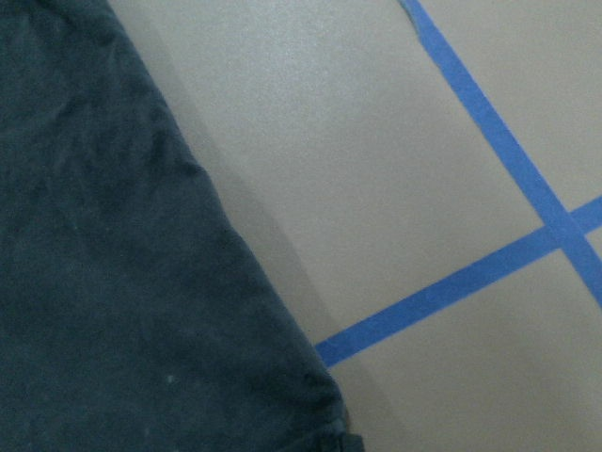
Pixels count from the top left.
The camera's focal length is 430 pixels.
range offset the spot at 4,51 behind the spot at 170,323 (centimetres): 4.9
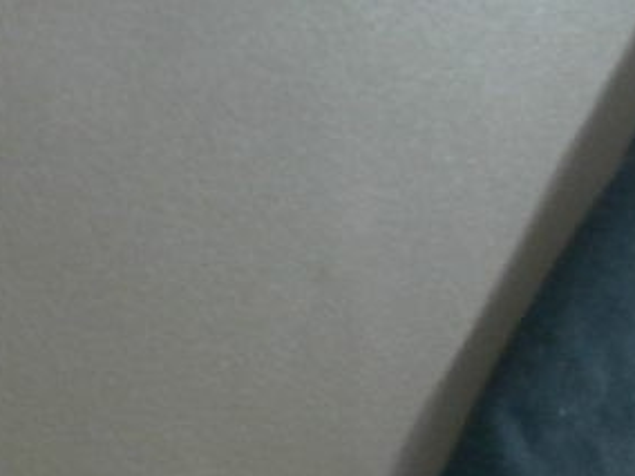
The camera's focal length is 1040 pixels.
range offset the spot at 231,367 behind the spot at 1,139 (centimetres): 2.1
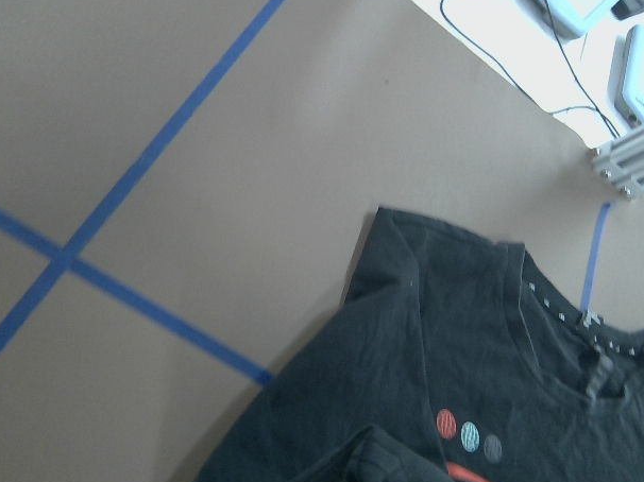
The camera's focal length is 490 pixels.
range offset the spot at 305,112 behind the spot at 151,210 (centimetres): 7.8
